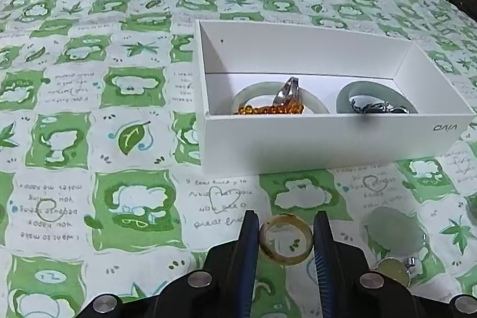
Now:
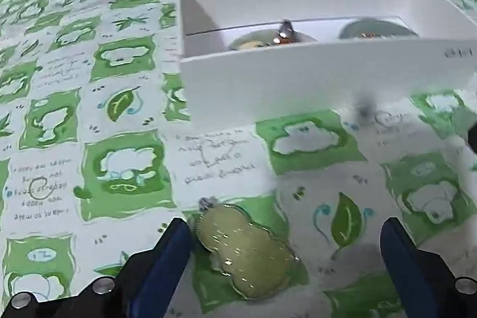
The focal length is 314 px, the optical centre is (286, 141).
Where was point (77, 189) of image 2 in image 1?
[87, 217]
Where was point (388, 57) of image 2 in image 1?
[384, 129]
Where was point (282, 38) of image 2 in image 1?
[289, 97]
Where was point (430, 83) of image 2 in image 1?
[415, 151]
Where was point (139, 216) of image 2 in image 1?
[150, 253]
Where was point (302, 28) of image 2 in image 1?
[306, 84]
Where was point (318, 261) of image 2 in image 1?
[309, 304]
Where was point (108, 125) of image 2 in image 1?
[119, 157]
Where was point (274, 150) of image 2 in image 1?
[275, 204]
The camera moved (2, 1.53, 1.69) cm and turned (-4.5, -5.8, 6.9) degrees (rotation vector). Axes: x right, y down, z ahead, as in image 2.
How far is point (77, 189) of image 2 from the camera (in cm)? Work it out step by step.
In image 1: (87, 217)
Lens distortion: too large to triangulate
Estimated depth ~ 12.3 cm
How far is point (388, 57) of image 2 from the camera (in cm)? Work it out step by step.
In image 1: (384, 129)
Lens distortion: too large to triangulate
Estimated depth ~ 15.2 cm
